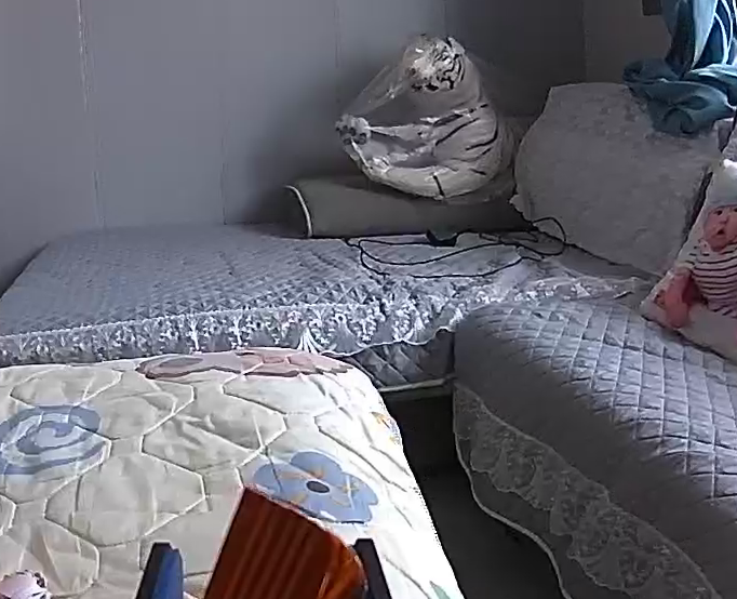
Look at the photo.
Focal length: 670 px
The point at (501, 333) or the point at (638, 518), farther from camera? point at (501, 333)
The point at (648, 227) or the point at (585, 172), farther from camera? point at (585, 172)
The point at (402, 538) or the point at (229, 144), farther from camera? point at (229, 144)
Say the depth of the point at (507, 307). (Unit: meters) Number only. 1.23
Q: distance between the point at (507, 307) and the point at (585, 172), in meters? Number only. 0.79
